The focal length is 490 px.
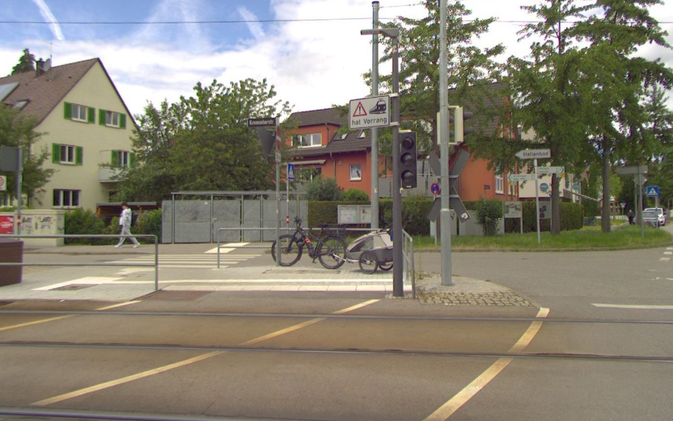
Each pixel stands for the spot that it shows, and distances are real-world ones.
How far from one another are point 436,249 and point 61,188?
86.2ft

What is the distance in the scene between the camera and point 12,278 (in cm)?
937

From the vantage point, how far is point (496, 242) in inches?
702

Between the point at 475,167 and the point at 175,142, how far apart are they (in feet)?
59.2

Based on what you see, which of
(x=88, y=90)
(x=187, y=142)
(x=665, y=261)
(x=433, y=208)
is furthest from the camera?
(x=88, y=90)

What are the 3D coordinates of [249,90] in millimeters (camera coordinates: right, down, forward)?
(-4727, -6246, 26035)

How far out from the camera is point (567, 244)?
17.9m

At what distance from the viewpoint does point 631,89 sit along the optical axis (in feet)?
70.4

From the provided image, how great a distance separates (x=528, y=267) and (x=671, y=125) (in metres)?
24.8

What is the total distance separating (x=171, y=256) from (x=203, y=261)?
2177 millimetres

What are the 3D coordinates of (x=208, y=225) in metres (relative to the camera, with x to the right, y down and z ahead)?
(-5.67, 0.62, 21.42)

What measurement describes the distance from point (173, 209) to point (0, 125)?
1247 cm

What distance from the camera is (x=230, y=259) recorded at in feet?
47.8

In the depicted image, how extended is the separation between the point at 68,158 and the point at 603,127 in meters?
33.1

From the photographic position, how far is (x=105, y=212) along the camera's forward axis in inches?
920

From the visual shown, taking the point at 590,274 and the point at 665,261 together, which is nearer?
the point at 590,274

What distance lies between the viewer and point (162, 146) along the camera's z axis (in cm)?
2770

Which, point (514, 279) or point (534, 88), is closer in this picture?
point (514, 279)

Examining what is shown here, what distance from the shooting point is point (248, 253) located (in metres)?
16.9

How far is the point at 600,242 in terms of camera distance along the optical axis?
18.4 m

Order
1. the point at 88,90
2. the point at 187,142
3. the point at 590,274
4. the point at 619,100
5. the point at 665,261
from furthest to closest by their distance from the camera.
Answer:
the point at 88,90 → the point at 187,142 → the point at 619,100 → the point at 665,261 → the point at 590,274

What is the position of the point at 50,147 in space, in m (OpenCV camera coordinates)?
(-18.55, -3.94, 30.97)

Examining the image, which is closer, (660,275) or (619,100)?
(660,275)
